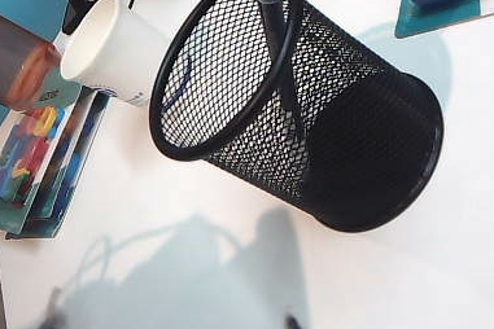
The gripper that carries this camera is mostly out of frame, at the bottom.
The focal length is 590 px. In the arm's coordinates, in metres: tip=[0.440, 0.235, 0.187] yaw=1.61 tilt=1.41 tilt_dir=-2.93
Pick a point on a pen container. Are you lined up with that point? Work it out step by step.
Pen container: at (319, 123)
Going straight down, the gripper lands: below the image
Offset right in the image ~ -0.027 m
Offset up in the image ~ 0.114 m
Image right, in the arm's axes = (cos(yaw), sin(yaw)) = (cos(1.61), sin(1.61)) = (-0.039, 0.999)
Image up, in the arm's axes = (-sin(yaw), cos(yaw)) = (-0.999, -0.039)
Move = offset right * image right + offset up * image up = -0.027 * (-0.039, 0.999) + 0.114 * (-0.999, -0.039) = (-0.113, -0.031) m
Target = tip + move = (0.440, 0.235) + (-0.113, -0.031) = (0.327, 0.204) m
Length of the move = sqrt((-0.113)**2 + (-0.031)**2) = 0.117 m
Lined up (within 0.02 m)? 0.117 >= 0.02, so no
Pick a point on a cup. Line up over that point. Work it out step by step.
Cup: at (114, 52)
Going straight down, the gripper lands: below the image
Offset right in the image ~ -0.175 m
Offset up in the image ~ 0.262 m
Image right, in the arm's axes = (cos(yaw), sin(yaw)) = (cos(1.61), sin(1.61)) = (-0.039, 0.999)
Image up, in the arm's axes = (-sin(yaw), cos(yaw)) = (-0.999, -0.039)
Move = offset right * image right + offset up * image up = -0.175 * (-0.039, 0.999) + 0.262 * (-0.999, -0.039) = (-0.255, -0.185) m
Target = tip + move = (0.440, 0.235) + (-0.255, -0.185) = (0.185, 0.050) m
Length of the move = sqrt((-0.255)**2 + (-0.185)**2) = 0.315 m
Lined up before the move (within 0.02 m)? 0.315 >= 0.02, so no
